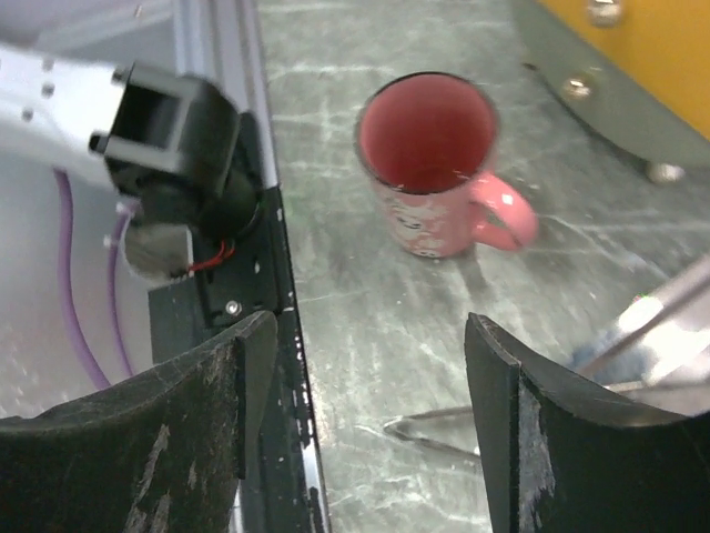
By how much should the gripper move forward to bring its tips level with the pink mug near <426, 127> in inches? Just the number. 7.8
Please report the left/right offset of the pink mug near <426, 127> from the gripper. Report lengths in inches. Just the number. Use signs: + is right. 1.2
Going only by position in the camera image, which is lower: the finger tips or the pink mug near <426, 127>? the finger tips
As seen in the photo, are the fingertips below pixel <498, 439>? no
